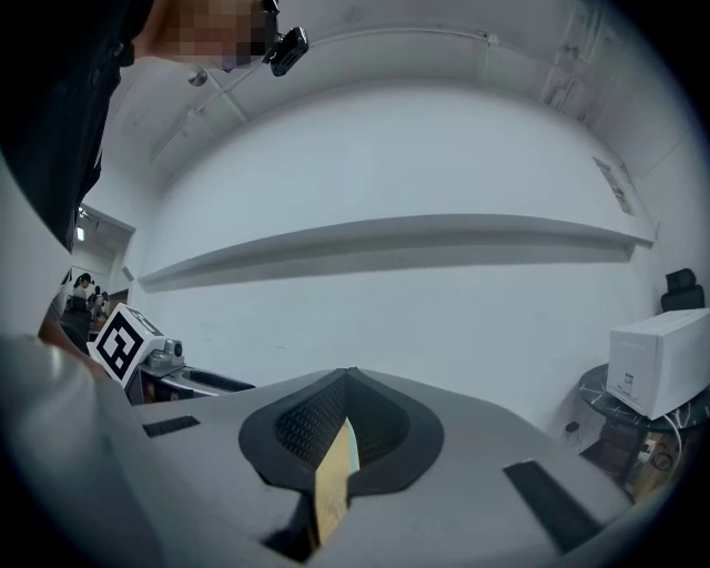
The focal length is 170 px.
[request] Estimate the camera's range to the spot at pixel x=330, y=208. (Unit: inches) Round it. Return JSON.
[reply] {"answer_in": 25}
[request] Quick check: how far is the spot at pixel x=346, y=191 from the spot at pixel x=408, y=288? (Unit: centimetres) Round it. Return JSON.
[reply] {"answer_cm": 48}
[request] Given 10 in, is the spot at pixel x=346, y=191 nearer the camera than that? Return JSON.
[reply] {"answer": false}
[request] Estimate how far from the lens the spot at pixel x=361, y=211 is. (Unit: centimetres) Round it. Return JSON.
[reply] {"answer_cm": 61}
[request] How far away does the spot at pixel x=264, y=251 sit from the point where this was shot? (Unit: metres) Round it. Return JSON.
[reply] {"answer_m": 0.82}
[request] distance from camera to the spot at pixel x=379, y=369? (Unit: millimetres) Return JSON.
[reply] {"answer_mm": 629}
